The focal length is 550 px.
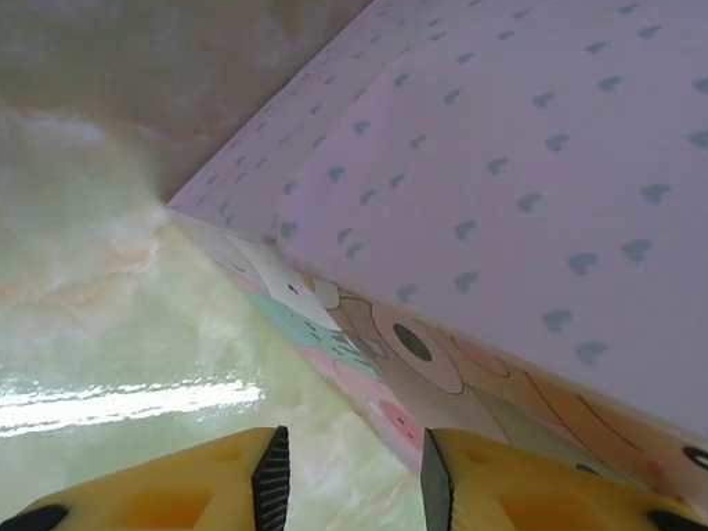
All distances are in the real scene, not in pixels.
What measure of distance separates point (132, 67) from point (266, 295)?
0.224 ft

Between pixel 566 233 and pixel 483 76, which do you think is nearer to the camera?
pixel 566 233

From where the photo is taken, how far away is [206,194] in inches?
5.47

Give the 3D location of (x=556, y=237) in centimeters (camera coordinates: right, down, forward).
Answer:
(2.7, -0.4, 7.2)

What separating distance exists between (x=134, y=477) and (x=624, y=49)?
98 millimetres

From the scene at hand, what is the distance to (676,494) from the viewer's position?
6.4 centimetres

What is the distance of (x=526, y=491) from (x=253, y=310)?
122mm

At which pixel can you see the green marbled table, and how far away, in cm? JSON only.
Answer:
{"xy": [46, 307], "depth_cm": 13.8}

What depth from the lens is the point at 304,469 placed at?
21.2 cm

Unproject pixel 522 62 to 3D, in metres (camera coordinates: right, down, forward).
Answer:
(0.031, -0.038, 0.100)

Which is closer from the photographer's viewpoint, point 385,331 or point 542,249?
point 542,249

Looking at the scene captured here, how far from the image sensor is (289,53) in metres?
0.164

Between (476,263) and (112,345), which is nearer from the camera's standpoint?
(476,263)

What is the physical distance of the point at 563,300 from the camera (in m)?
0.067

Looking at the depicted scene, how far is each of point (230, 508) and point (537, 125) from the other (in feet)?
0.233

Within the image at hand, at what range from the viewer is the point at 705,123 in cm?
7.1

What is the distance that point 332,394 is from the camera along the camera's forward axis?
0.212m

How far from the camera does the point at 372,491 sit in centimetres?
24.2
